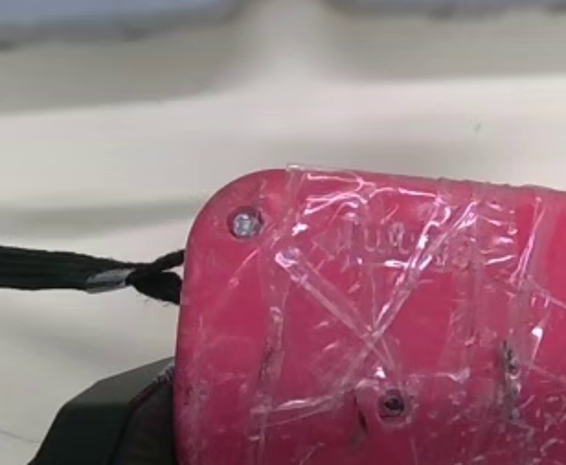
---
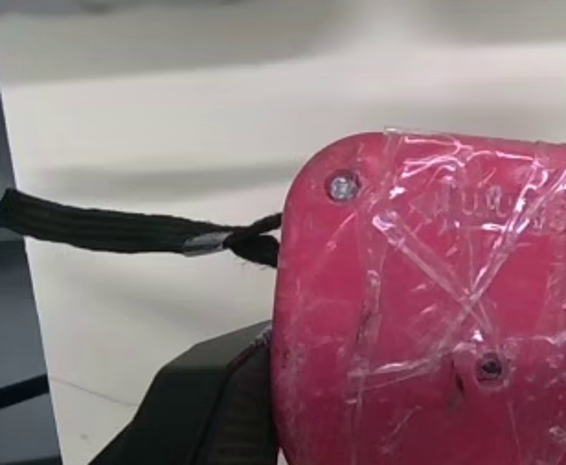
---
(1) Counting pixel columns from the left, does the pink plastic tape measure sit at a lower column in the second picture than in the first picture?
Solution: no
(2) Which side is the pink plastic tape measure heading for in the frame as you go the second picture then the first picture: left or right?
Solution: left
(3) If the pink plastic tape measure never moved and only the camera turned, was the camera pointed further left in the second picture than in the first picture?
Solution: yes
